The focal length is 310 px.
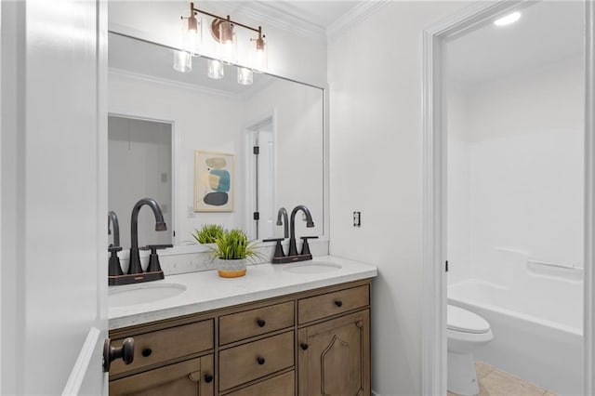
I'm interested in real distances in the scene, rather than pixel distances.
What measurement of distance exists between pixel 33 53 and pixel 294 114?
6.34ft

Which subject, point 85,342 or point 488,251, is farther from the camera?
point 488,251

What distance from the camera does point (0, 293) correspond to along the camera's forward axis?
0.76 feet

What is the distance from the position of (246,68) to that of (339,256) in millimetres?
1360

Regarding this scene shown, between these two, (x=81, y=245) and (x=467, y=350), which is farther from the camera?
(x=467, y=350)

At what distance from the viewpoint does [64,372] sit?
384 mm

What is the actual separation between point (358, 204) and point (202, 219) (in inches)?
37.9

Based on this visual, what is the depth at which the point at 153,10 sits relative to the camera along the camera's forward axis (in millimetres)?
1622

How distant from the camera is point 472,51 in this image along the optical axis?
250cm

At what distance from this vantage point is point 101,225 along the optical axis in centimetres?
64

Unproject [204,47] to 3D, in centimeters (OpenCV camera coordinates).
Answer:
(-53, -85, 177)

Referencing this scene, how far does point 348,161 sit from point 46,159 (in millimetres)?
1868

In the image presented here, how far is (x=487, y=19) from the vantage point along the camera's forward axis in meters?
1.39

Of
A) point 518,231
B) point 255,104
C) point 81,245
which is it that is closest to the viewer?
point 81,245

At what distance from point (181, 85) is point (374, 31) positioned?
1.18 m

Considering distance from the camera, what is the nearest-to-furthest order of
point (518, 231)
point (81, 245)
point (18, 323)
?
point (18, 323) < point (81, 245) < point (518, 231)

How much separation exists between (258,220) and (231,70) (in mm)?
940

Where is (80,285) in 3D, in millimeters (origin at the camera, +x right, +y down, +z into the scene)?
(-320, 130, 461)

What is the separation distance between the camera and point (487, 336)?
200 cm

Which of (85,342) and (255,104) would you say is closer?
(85,342)

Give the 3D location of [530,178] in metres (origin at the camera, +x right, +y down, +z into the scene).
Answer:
(2.12, -0.18, 2.84)

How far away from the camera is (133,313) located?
1.10 meters

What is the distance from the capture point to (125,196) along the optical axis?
5.13ft
